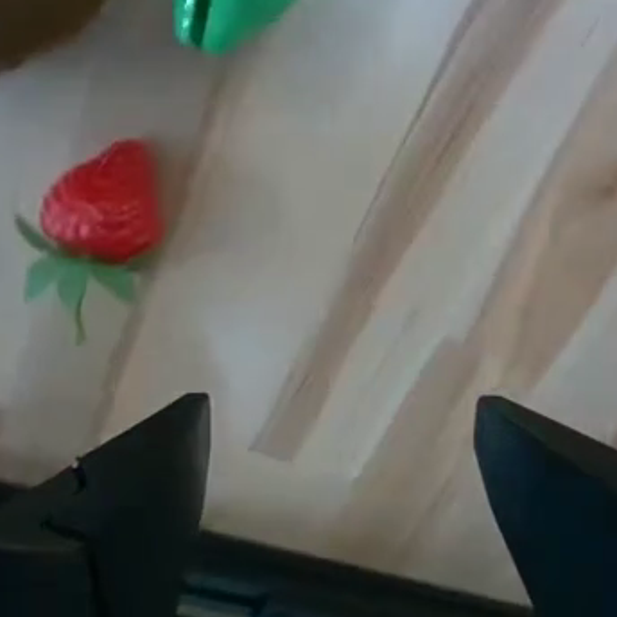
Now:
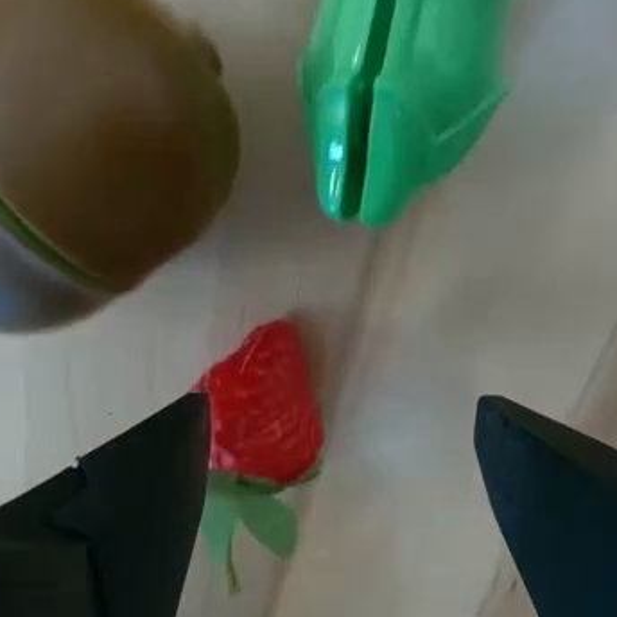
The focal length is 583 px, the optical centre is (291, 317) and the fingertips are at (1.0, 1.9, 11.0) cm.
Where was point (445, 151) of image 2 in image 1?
[270, 1]
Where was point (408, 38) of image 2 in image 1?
out of view
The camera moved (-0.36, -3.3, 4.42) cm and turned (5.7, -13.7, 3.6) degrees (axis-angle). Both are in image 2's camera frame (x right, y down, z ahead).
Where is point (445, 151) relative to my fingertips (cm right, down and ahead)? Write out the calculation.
Match in image 1: (270, 1)
Lens distortion: small
With the camera's turn undone = (270, 1) rotated by (-5.7, 13.7, -3.6) degrees = (391, 66)
Shift in y = 66 - 151 = -85 px
Pixels from centre = 66 - 317 = -251 px
Depth = (focal length × move down - pixels from centre × move ahead) / shift = (583 × (-3.3) - (-251) × 4.42) / (-85) = (-1923.9 - (-1109.42)) / (-85) = -814.48 / (-85) = 9.6 cm
Right of the camera = (x - centre x) × depth / focal length = (445 - 291) × 9.6 / 583 = 2.5 cm
Down from the camera = (y - centre y) × depth / focal length = (151 - 317) × 9.6 / 583 = -2.7 cm
Offset = (right, down, depth) - fingertips = (2.5, -2.7, 9.6) - (1.0, 1.9, 11.0) = (1.5, -4.6, -1.4) cm
If I closed now, would that point be between the fingertips? no
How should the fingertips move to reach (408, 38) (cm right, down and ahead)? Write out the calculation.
Match in image 1: out of view, so can't triangulate
Estimated depth ≈ 9.5 cm
Right of the camera = (x - centre x) × depth / focal length = (408 - 291) × 9.5 / 583 = 1.9 cm
Down from the camera = (y - centre y) × depth / focal length = (38 - 317) × 9.5 / 583 = -4.5 cm
Offset = (right, down, depth) - fingertips = (1.9, -4.5, 9.5) - (1.0, 1.9, 11.0) = (0.9, -6.4, -1.5) cm
If I closed now, would that point be between the fingertips? no
